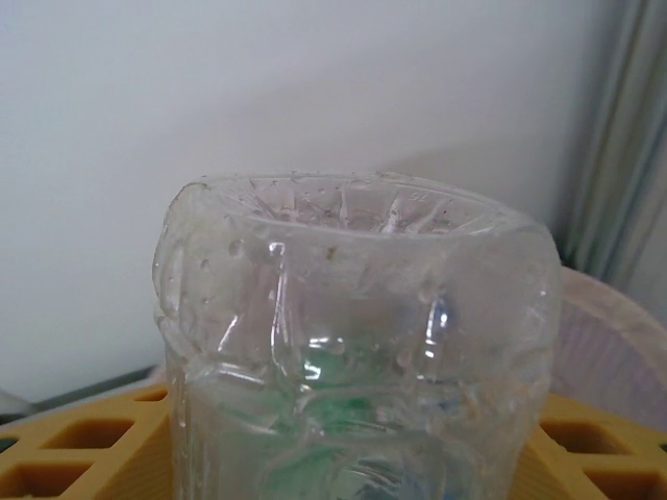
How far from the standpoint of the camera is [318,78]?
38.4cm

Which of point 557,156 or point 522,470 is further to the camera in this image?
point 557,156

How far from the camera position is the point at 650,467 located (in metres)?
0.058

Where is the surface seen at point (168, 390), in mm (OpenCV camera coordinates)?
(-33, 29, 83)

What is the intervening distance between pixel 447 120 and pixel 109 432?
1.434 feet

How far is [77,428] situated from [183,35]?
0.348 metres

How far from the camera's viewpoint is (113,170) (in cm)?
41.6

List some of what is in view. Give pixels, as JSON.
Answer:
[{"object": "clear bottle", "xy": [354, 333]}]

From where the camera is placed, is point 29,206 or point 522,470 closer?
point 522,470

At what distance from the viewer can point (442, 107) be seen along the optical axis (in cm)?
42.8

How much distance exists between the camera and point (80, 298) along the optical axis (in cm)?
54.2

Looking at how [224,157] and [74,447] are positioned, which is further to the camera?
[224,157]

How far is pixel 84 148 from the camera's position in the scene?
39.4 cm

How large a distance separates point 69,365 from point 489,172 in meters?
0.687

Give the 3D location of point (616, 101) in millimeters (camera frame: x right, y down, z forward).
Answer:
(290, -148, 413)

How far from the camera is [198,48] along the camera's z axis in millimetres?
348

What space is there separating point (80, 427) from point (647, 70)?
1.581 ft

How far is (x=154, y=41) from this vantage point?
0.337 meters
